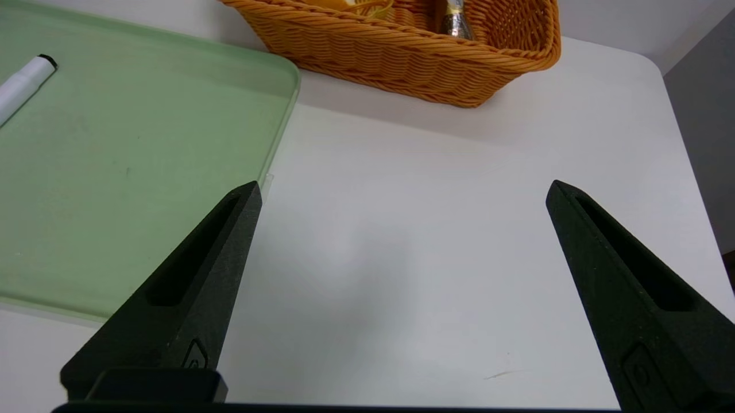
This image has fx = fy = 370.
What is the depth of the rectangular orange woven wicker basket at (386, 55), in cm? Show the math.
Physical span: about 25.4 cm
Opposite edges: (275, 53), (560, 53)
Span in the image = 560 - 275 = 285 px
Distance from the camera = focal length * physical span / span in the image = 370 * 25.4 / 285 = 33.0 cm
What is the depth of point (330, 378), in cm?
24.1
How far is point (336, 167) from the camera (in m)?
0.32
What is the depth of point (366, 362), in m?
0.25
